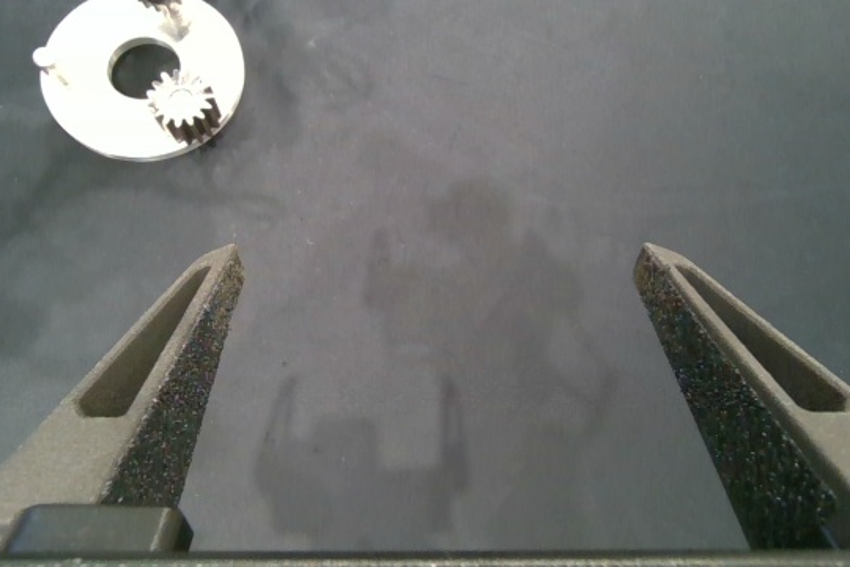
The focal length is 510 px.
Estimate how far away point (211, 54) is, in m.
0.372
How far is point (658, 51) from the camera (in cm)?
41.3
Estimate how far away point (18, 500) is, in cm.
6.5
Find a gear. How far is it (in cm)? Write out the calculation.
Position in the image: (183, 101)
Endpoints: (165, 129), (203, 85)
Apparent span = √((203 - 165)² + (129 - 85)²) = 58 px
True span ≈ 3.9 cm
Distance = focal length × true span / apparent span = 510 × 3.9 / 58 = 34.3 cm
